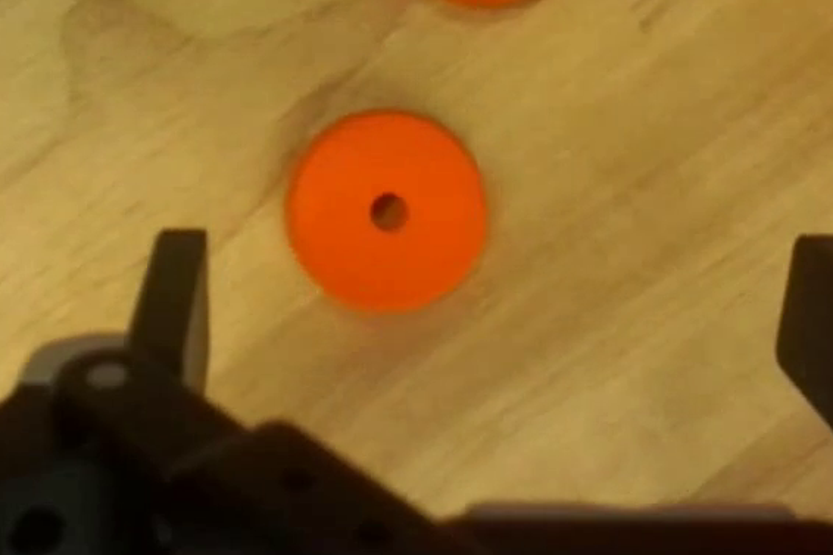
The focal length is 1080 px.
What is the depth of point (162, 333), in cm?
12.6
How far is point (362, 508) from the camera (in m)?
0.088
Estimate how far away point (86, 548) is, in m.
0.116
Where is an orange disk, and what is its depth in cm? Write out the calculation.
Position in the image: (383, 187)
Opposite edges: (287, 211), (486, 211)
Apparent span = 486 − 287 = 199 px
True span ≈ 3.6 cm
Distance from the camera = focal length × true span ÷ apparent span = 1080 × 3.6 ÷ 199 = 19.5 cm
